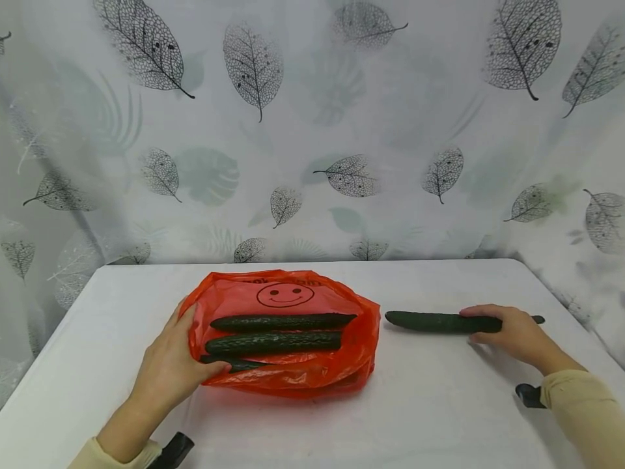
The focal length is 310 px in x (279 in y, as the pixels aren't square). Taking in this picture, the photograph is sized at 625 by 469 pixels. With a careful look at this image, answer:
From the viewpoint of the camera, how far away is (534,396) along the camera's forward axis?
0.463 meters

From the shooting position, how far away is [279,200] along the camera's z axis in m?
0.631

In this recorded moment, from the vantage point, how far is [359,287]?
0.674 m

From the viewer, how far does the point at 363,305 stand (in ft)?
1.464

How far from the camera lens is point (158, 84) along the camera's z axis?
1.627 ft

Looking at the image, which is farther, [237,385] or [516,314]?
[516,314]

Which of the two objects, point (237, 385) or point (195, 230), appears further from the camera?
point (195, 230)

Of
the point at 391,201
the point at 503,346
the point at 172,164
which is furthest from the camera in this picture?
the point at 391,201

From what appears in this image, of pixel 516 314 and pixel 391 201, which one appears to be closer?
pixel 516 314

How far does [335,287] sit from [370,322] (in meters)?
0.076

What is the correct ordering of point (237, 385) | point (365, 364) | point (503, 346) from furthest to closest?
point (503, 346) → point (365, 364) → point (237, 385)

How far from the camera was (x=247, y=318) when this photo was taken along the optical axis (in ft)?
1.836

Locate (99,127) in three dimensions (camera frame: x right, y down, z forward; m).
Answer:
(-0.374, -0.210, 0.513)

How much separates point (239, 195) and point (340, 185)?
0.710 feet

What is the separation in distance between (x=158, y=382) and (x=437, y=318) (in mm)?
473

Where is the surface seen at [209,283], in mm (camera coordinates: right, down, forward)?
(-165, 87, 479)

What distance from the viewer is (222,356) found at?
0.515 m

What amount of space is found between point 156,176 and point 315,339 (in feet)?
1.537

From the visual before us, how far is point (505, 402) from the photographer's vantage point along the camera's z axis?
0.493 meters

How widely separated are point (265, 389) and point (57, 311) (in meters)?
0.513

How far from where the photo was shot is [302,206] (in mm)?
680

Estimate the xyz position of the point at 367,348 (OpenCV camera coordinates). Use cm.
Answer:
(7.9, 18.2, 45.1)

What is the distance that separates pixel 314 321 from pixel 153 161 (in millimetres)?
464
